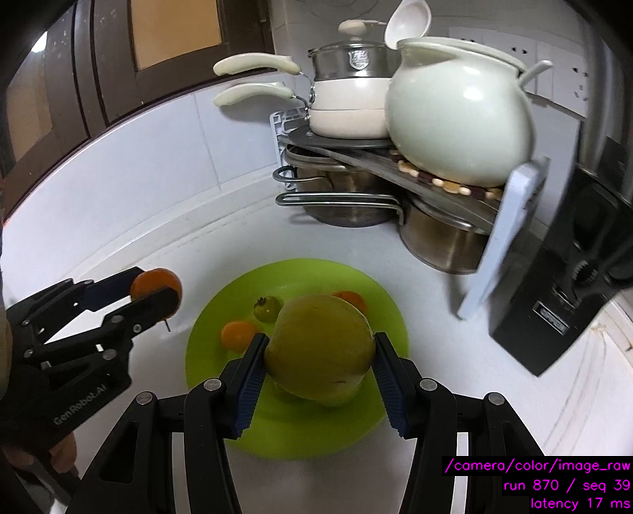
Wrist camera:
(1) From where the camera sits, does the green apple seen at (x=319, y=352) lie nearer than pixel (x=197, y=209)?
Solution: yes
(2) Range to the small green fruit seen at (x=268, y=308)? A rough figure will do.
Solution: 9 inches
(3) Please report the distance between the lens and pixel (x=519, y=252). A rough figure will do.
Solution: 11 inches
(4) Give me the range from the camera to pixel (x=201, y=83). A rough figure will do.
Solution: 12 inches
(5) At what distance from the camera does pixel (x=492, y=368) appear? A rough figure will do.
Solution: 7 inches
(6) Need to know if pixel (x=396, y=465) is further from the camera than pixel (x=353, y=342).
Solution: yes
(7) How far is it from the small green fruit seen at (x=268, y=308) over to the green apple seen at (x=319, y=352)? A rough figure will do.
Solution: 6 inches
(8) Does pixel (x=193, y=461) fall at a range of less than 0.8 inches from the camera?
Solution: no
